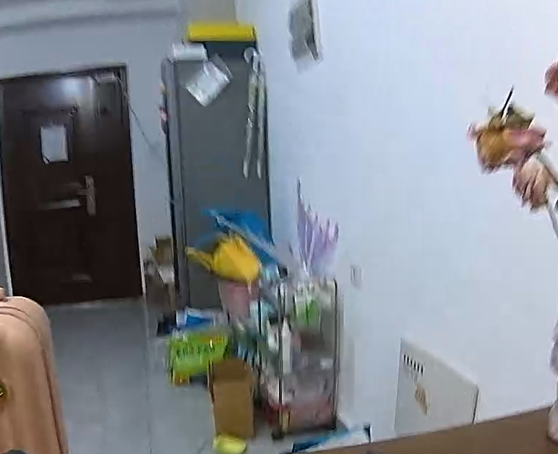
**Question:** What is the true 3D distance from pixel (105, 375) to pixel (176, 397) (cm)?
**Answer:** That's roughly 58.8 cm.

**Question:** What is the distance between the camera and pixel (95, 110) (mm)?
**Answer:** Depth: 4520 mm.

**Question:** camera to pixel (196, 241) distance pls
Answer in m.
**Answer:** Approximately 3.053 m.

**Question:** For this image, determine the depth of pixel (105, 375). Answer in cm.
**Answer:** Roughly 293.8 cm from the viewpoint.

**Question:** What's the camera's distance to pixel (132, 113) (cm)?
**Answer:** That's 460.9 cm.

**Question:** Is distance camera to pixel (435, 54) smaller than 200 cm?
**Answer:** yes

